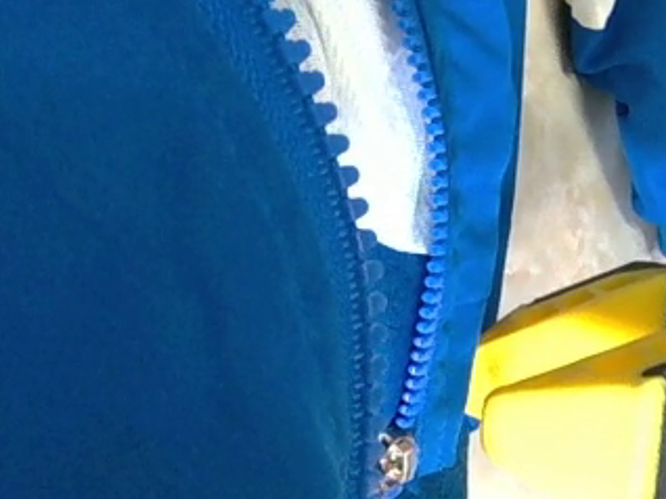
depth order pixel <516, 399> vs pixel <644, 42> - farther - Pixel <644, 42>.
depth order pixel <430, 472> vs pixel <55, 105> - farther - Pixel <430, 472>.
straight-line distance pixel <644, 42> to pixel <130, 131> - 0.30 meters.
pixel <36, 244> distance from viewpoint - 0.09 meters.
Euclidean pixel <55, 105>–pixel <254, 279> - 0.03 meters.
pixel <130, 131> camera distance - 0.09 meters.
